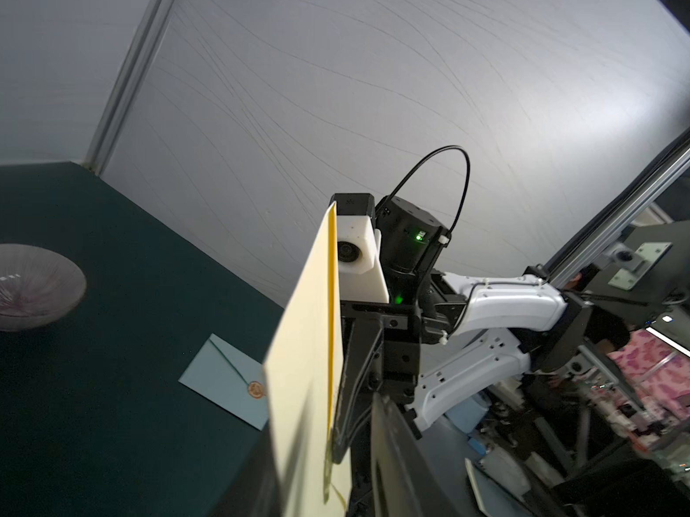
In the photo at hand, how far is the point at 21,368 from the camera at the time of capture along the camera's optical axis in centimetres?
31.6

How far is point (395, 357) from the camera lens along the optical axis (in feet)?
0.759

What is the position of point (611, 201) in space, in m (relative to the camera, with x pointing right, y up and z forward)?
(0.584, 0.117, 0.661)

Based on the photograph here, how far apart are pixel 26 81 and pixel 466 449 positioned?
115.4 cm

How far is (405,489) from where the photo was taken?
0.212ft

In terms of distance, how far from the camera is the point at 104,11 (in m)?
0.498

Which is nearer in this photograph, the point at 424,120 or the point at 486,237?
the point at 424,120

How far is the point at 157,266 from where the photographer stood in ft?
1.835

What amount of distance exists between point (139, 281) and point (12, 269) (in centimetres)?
16.7

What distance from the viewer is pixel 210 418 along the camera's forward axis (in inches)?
16.25

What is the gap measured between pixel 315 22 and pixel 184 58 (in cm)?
29.4

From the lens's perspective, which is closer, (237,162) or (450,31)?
(450,31)

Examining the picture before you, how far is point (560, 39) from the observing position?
0.576m

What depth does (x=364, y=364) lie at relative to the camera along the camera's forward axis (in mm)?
194

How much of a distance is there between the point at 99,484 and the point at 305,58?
702mm

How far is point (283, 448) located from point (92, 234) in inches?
24.85

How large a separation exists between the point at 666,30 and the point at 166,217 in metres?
1.115

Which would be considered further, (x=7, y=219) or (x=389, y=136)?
(x=389, y=136)

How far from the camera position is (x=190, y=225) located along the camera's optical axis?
72.6cm

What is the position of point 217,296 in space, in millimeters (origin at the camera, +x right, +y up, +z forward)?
(-264, -73, 608)

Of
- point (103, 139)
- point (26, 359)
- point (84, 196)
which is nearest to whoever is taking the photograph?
point (26, 359)

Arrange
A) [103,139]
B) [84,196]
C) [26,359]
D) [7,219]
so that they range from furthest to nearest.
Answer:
[103,139]
[84,196]
[7,219]
[26,359]

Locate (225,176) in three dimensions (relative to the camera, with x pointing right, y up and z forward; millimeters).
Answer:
(-284, 182, 688)
